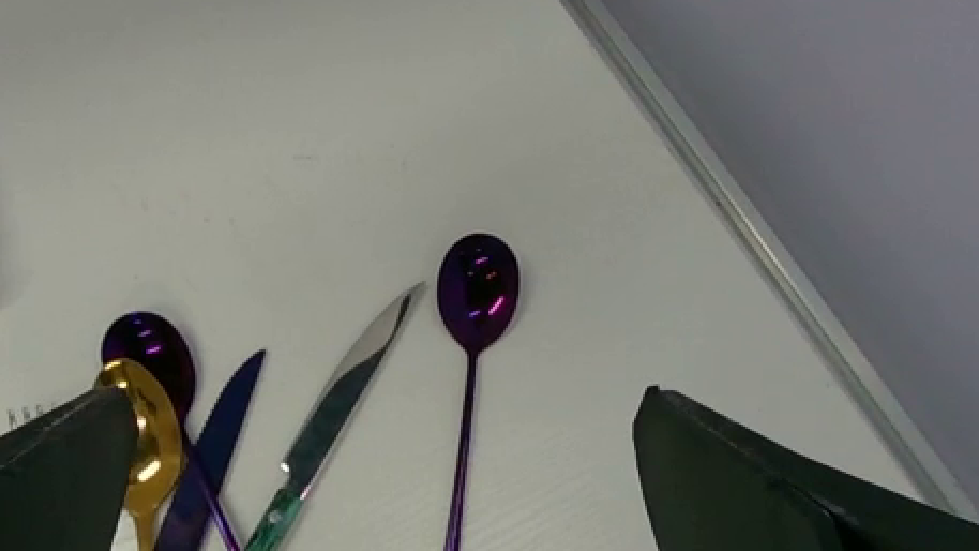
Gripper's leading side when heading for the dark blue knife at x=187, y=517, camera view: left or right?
Left
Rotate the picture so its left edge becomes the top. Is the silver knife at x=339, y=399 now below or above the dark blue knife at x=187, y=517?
Below
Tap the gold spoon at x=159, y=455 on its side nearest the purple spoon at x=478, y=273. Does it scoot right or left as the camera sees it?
Left
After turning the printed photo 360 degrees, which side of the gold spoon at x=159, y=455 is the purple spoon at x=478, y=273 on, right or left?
Right
